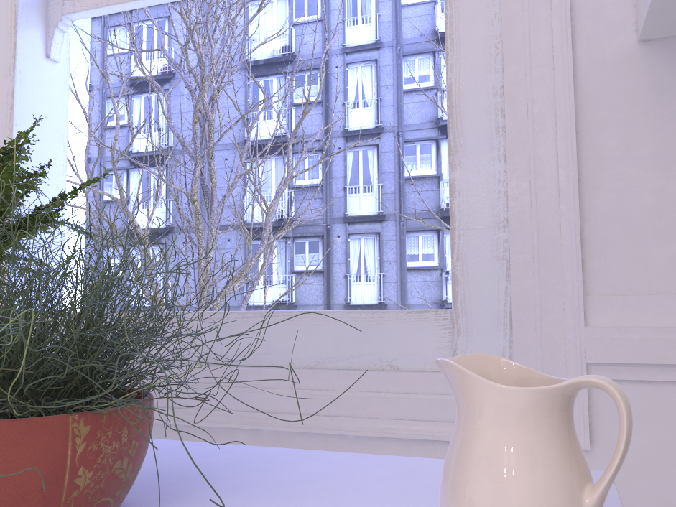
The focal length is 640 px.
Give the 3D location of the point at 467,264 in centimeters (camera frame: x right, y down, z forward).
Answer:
(23, 2, 113)

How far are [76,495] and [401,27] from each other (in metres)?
4.62

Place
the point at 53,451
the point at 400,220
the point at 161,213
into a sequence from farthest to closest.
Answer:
the point at 161,213, the point at 400,220, the point at 53,451

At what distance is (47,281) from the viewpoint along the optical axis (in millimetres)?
579

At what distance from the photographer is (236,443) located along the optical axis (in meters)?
1.20

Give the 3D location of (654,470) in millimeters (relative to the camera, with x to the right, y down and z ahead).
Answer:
(482, 331, 981)

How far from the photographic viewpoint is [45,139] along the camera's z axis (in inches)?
62.6

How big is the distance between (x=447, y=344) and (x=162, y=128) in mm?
4636

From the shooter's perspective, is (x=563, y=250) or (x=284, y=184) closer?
(x=563, y=250)

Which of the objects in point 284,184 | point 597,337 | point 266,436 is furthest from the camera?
point 284,184

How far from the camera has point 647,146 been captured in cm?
102

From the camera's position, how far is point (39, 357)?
570 millimetres

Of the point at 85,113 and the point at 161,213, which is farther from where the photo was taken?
the point at 161,213

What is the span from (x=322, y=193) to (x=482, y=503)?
4.39 m

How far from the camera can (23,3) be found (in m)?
1.54

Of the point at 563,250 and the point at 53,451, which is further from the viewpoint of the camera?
the point at 563,250

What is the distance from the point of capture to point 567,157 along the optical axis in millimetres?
1045

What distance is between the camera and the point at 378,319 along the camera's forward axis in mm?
1173

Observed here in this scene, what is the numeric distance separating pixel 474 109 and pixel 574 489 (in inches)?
32.6

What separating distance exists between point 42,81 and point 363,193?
3232mm

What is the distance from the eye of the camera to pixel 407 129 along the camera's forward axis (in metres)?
4.61

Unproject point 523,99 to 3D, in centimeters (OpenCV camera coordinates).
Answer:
(31, -26, 109)

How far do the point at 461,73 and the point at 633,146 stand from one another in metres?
0.32
